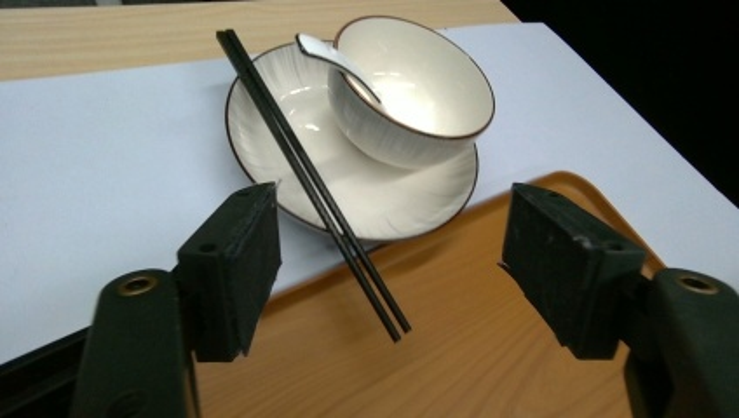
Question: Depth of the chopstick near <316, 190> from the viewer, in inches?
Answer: 8.7in

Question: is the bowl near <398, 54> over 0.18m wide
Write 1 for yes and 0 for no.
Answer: 0

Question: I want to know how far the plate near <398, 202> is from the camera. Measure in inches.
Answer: 10.6in

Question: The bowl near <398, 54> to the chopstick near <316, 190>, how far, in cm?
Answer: 13.3cm

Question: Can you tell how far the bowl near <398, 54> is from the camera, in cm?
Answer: 28.3cm

